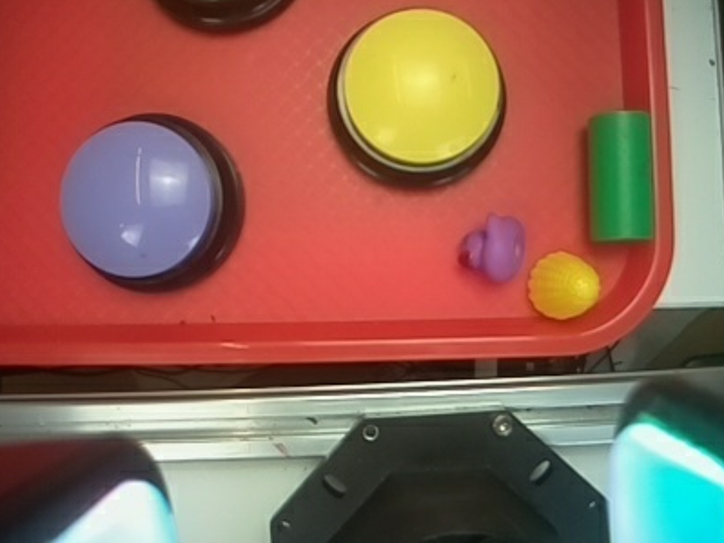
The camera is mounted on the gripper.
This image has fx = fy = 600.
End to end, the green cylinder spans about 62 mm.
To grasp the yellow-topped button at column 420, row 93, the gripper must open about 75 mm.
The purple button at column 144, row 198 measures 73 mm across.
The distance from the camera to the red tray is 298 mm.
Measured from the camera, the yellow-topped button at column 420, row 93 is 271 mm away.
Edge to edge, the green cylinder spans 28 mm.
